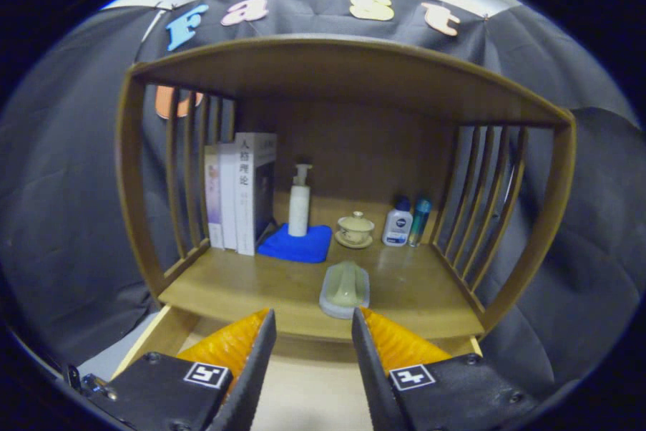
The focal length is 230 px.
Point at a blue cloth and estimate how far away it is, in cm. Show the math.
Position in the image: (303, 250)
Edge pixels: (264, 242), (329, 244)
Span in the image = √((329 - 264)² + (244 - 242)²) = 65 px
Real span ≈ 13.6 cm
Distance from the camera = focal length · real span / span in the image = 230 · 13.6 / 65 = 48.1 cm
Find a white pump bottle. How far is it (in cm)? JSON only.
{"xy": [300, 192], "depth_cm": 50.2}
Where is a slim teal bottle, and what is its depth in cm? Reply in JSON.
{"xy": [421, 212], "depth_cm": 51.4}
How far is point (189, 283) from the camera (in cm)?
33.0
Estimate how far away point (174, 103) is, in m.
0.247
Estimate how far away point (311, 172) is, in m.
0.529
